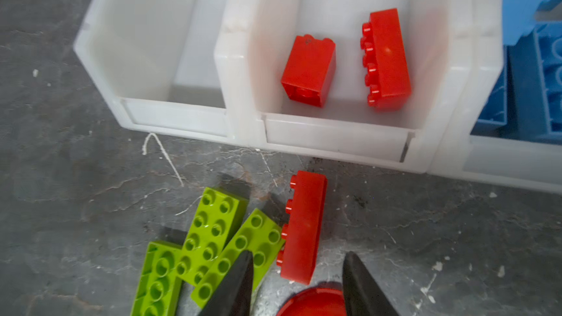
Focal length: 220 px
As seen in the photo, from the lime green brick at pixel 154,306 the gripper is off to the right.
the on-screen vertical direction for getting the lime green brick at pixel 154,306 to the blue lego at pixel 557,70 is up
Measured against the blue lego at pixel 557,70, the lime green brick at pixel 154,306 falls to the left in the image.
